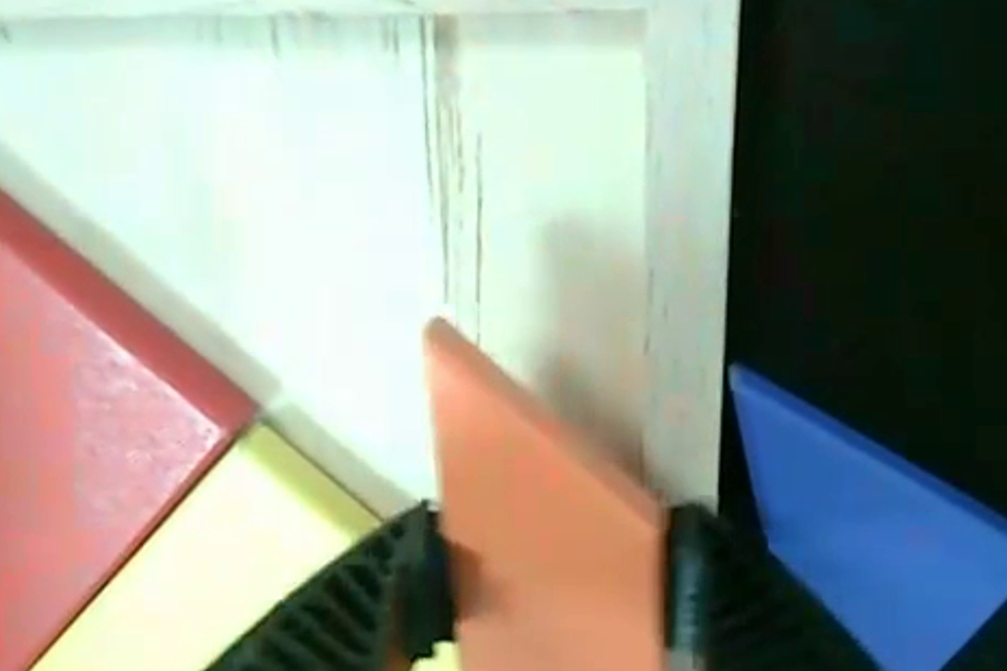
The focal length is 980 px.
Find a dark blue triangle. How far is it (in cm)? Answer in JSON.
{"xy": [853, 524], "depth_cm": 13.1}
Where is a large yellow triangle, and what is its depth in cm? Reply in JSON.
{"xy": [215, 600], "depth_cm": 14.6}
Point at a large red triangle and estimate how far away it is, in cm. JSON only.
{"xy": [18, 404], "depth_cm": 13.3}
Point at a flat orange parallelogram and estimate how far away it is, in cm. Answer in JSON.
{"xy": [550, 600], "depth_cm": 12.3}
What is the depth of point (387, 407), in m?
0.133
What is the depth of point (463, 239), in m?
0.123
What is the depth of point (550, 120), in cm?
11.6
